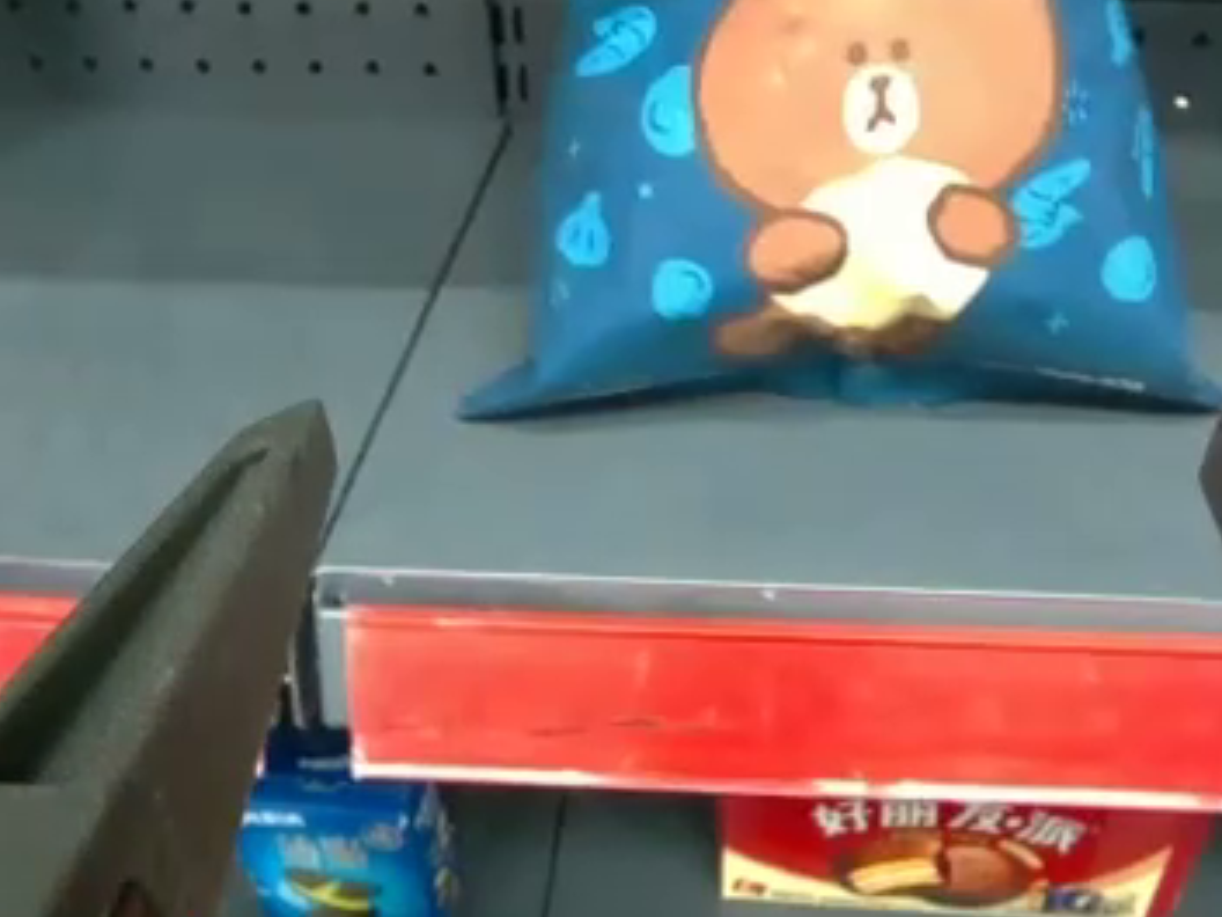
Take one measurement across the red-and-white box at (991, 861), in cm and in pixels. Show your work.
True size ≈ 23.7 cm
Edge pixels: (725, 849), (1189, 871)
Apparent size = sqrt((1189 - 725)^2 + (871 - 849)^2) = 465 px
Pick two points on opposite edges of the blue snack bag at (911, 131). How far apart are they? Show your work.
True size ≈ 14.0 cm
Edge pixels: (547, 135), (1155, 129)
Apparent size = sqrt((1155 - 547)^2 + (135 - 129)^2) = 608 px
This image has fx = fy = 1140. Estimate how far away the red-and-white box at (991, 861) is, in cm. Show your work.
Distance from the camera = focal length * true size / apparent size = 1140 * 23.7 / 465 = 58.1 cm
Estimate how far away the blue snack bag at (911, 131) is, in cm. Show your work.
Distance from the camera = focal length * true size / apparent size = 1140 * 14.0 / 608 = 26.2 cm
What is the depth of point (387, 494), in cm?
27.0
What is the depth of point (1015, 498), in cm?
26.8
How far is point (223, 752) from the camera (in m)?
0.093
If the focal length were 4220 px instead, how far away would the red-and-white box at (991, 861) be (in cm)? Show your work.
Distance from the camera = focal length * true size / apparent size = 4220 * 23.7 / 465 = 215.1 cm
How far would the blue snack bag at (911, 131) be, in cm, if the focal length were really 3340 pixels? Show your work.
Distance from the camera = focal length * true size / apparent size = 3340 * 14.0 / 608 = 76.9 cm
